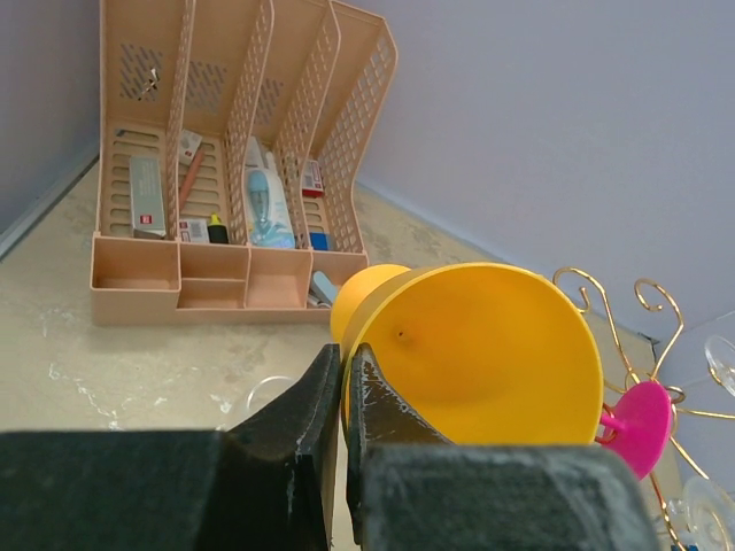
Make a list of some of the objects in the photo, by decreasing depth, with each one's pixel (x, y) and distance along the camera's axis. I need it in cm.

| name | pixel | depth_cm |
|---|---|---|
| small red white box | [312, 186] | 73.1 |
| blue eraser | [320, 241] | 66.6 |
| small red white box | [190, 141] | 65.9 |
| orange pencil | [186, 187] | 62.3 |
| black yellow marker | [217, 231] | 60.9 |
| small red white box | [191, 230] | 58.5 |
| gray box | [147, 207] | 53.1 |
| beige desk organizer | [185, 83] | 48.6 |
| clear wine glass | [710, 512] | 29.2 |

